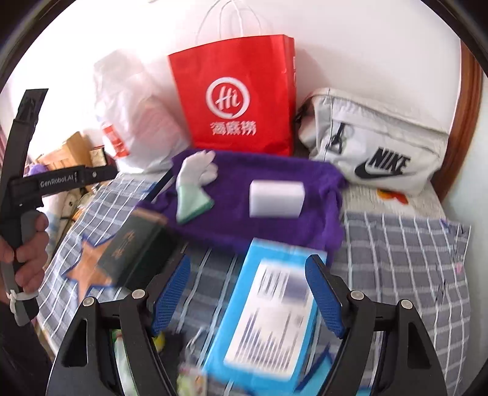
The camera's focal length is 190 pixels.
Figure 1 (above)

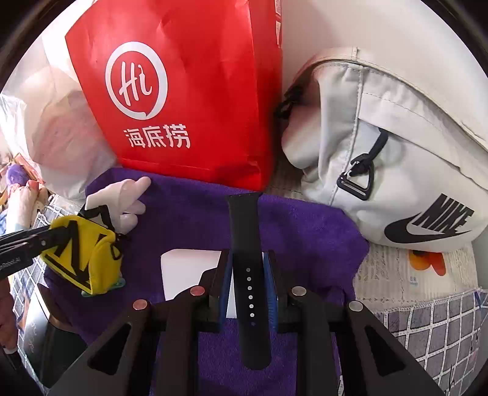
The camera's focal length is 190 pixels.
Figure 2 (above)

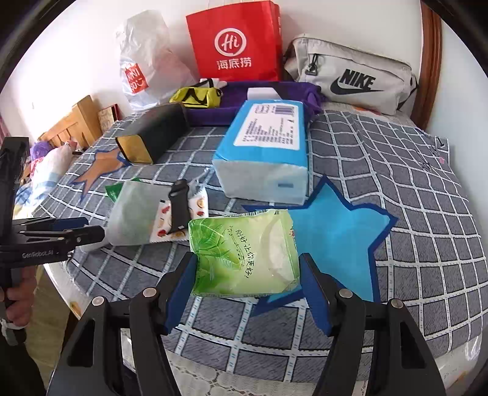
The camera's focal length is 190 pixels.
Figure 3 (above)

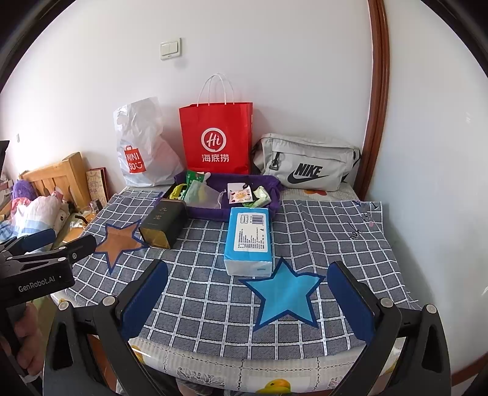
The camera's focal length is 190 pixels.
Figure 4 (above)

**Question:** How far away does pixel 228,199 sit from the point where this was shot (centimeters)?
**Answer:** ~56.8 cm

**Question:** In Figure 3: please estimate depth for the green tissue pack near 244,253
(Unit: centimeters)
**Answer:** ~11.5 cm

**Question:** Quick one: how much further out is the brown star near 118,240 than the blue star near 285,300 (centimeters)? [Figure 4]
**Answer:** ~10.5 cm

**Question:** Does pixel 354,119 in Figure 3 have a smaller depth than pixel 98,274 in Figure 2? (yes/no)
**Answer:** no

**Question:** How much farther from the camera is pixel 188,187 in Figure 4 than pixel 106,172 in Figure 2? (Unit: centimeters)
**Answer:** 29.5 cm

